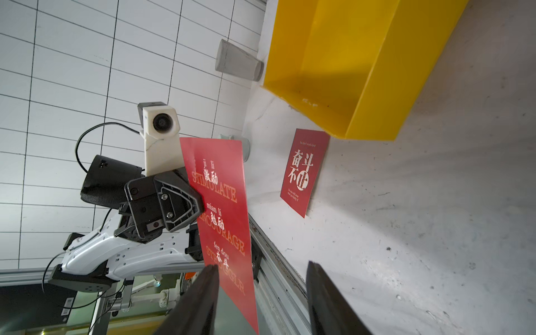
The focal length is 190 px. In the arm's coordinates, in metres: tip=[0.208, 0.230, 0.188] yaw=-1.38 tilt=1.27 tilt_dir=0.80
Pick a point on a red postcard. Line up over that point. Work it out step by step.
Red postcard: pixel (310, 144)
Where the gripper would land: (431, 270)
Gap right in the image ≈ -0.127 m
Gap up in the image ≈ 0.188 m
Image right, in the arm's axes = (cos(yaw), sin(yaw)) = (cos(-1.38), sin(-1.38)) = (0.190, -0.982)
Image up, in the arm's axes = (-sin(yaw), cos(yaw)) = (0.982, 0.190)
Move = gap right × image right + gap up × image up = -0.127 × (0.190, -0.982) + 0.188 × (0.982, 0.190) = (0.160, 0.160) m
Target = tip + move = (0.208, 0.230) + (0.160, 0.160) = (0.368, 0.390) m
Distance to move = √(0.160² + 0.160²) = 0.226 m
Lined up to begin with (within 0.02 m)? 0.226 ≥ 0.02, so no
